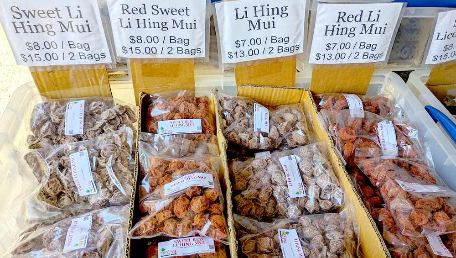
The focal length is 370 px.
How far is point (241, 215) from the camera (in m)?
0.66
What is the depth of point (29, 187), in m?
0.65
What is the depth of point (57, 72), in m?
0.74
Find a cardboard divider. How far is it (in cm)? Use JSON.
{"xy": [72, 81], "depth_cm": 76.3}
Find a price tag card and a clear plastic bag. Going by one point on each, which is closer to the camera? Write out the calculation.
Price tag card: at (353, 33), depth ≈ 74.6 cm
Clear plastic bag: at (94, 164), depth ≈ 65.6 cm
Depths: 65.6 < 74.6
Answer: clear plastic bag
